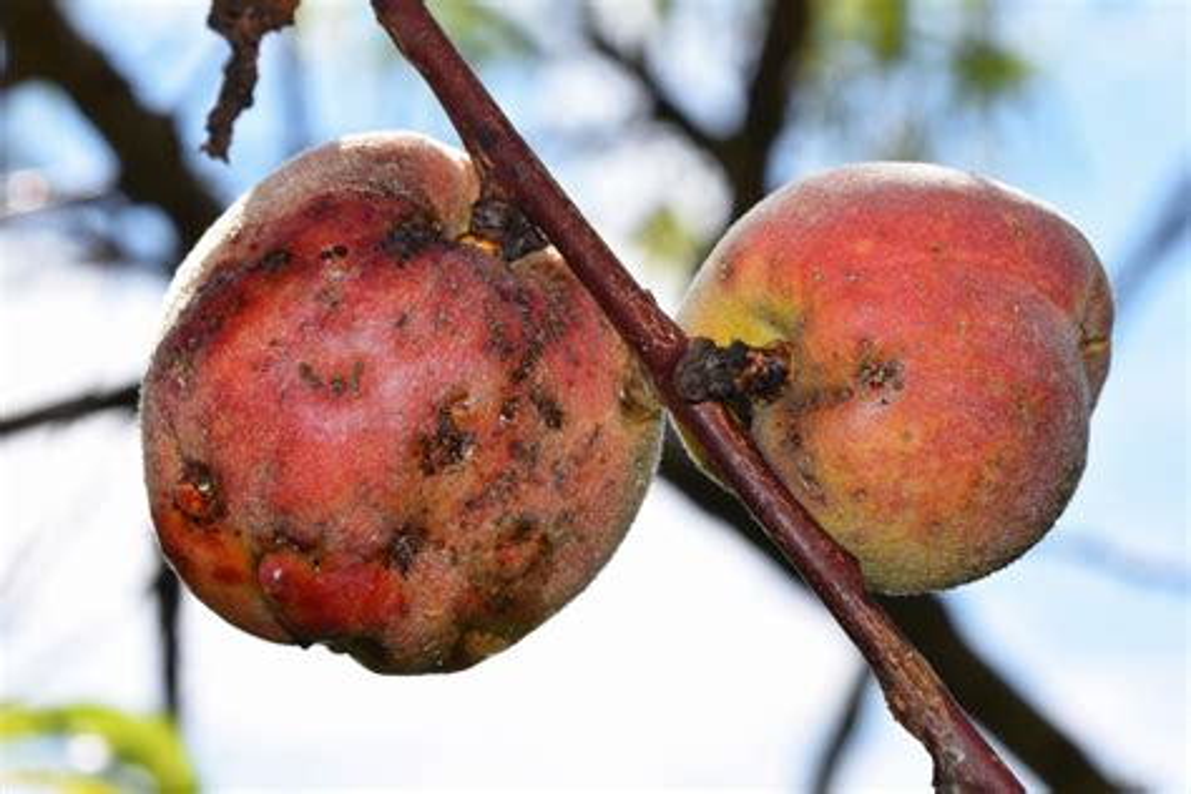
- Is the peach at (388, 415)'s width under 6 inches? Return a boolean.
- true
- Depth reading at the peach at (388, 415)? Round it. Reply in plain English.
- It's about 15 inches away.
